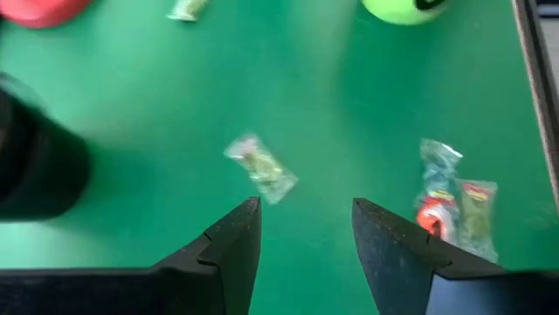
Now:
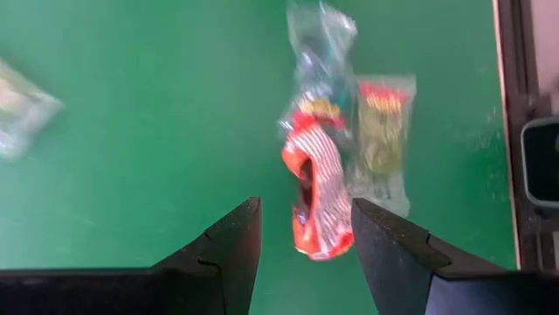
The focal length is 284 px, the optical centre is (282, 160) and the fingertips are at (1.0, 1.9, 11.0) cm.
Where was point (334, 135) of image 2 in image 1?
[450, 210]
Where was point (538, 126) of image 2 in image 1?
out of view
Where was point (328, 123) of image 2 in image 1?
[447, 204]
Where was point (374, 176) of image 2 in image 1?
[473, 236]
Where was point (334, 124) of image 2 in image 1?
[450, 204]
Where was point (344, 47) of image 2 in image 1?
[454, 164]
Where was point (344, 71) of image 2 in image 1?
[454, 176]
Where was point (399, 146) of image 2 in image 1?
[488, 221]
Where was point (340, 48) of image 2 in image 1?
[452, 165]
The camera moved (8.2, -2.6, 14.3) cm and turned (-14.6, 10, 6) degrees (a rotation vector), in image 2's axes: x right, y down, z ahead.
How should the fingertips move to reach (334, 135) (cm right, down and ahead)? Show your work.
Match in image 1: (450, 210)
Lens distortion: small
Without the rotation = (450, 210) rotated by (14.6, -10, -6) degrees = (388, 122)
Disparity in x = 388 − 334 = 54 px
Pixels from centre = 388 − 282 = 106 px
Depth = (focal length × move right − pixels from centre × move ahead) ÷ disparity = (284 × 8.2 − 106 × 14.3) ÷ 54 = (2328.8 − 1515.8) ÷ 54 = 813 ÷ 54 = 15.1 cm
Right of the camera = (x − centre x) × depth ÷ focal length = (334 − 282) × 15.1 ÷ 284 = 2.8 cm
Down from the camera = (y − centre y) × depth ÷ focal length = (135 − 160) × 15.1 ÷ 284 = -1.3 cm
Offset = (right, down, depth) − fingertips = (2.8, -1.3, 15.1) − (1.0, 1.9, 11.0) = (1.8, -3.2, 4.1) cm
Between the fingers? no
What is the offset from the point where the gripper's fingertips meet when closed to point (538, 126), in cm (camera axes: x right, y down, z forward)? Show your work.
Match in image 1: out of view, so can't triangulate
Depth by eye ≈ 14.1 cm
Right of the camera ≈ 12.9 cm
Down from the camera ≈ -1.7 cm
Offset = (right, down, depth) − fingertips = (12.9, -1.7, 14.1) − (1.0, 1.9, 11.0) = (11.9, -3.6, 3.1) cm
Between the fingers? no
